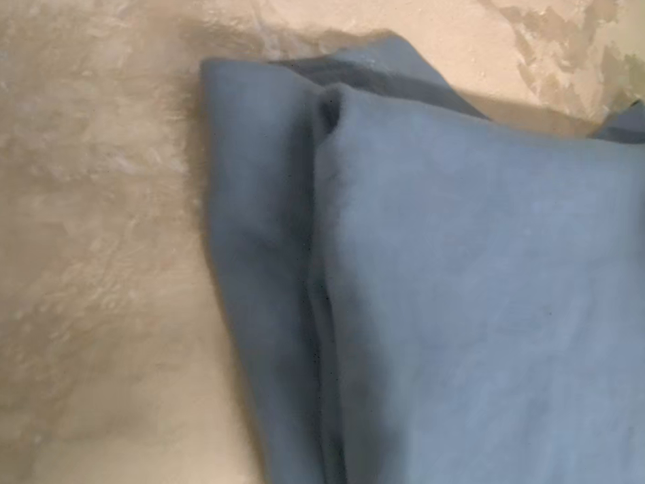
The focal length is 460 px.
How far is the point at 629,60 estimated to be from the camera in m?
0.241

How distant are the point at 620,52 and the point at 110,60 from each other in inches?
9.87

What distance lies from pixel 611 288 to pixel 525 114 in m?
0.083

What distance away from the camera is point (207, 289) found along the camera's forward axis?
13.7 centimetres

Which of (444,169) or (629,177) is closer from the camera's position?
(444,169)

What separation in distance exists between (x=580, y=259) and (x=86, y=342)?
15.8 cm

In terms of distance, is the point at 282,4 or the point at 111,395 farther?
the point at 282,4

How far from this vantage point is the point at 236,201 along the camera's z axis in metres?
0.136

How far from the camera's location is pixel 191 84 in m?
0.145

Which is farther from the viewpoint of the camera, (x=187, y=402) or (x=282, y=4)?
(x=282, y=4)

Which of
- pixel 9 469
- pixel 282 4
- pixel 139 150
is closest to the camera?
pixel 9 469

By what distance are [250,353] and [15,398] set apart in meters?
0.051

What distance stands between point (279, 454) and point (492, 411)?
0.065 metres

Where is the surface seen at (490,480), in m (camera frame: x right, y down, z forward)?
(0.052, 0.069, 0.130)

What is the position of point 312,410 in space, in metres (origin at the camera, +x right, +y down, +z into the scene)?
(-0.002, 0.045, 0.131)

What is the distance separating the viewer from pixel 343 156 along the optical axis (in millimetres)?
115

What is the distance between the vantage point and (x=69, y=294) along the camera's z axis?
0.126 metres

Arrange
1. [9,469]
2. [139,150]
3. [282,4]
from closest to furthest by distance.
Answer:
[9,469] < [139,150] < [282,4]

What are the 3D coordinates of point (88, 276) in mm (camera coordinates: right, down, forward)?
(-56, 9, 128)

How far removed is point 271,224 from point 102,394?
5.7cm

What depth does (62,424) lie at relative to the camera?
12.1cm

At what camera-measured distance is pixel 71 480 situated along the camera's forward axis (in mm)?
120

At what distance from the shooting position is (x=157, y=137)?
0.458 ft
